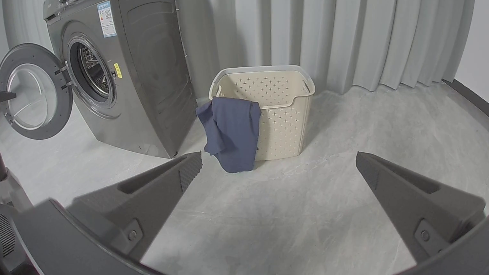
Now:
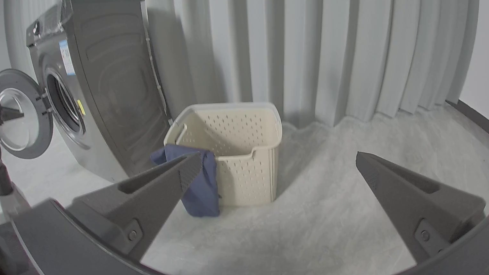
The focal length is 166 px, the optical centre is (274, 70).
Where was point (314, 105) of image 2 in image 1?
[326, 76]
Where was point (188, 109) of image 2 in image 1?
[221, 72]
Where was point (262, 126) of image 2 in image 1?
[288, 87]
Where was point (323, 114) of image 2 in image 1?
[334, 83]
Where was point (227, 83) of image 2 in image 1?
[249, 53]
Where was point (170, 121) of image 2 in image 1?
[194, 90]
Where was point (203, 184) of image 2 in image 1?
[247, 133]
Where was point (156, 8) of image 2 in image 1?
out of view
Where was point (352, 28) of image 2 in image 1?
[363, 5]
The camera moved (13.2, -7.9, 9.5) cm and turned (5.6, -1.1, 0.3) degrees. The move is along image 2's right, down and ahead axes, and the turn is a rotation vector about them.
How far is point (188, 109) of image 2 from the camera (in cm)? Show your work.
Match in image 1: (221, 72)
Lens distortion: too large to triangulate
Depth by eye ≈ 62.0 cm
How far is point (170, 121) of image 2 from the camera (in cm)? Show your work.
Match in image 1: (194, 90)
Lens distortion: too large to triangulate
Depth by eye ≈ 84.9 cm
